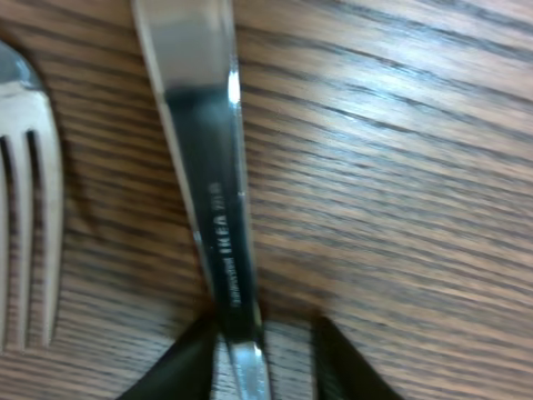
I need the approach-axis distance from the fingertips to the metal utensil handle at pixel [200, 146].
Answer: 0.008 metres
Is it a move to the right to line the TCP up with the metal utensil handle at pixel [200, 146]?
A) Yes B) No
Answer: B
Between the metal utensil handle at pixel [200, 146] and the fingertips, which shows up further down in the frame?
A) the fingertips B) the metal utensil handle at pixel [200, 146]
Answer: A
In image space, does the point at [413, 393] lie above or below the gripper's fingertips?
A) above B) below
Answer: B
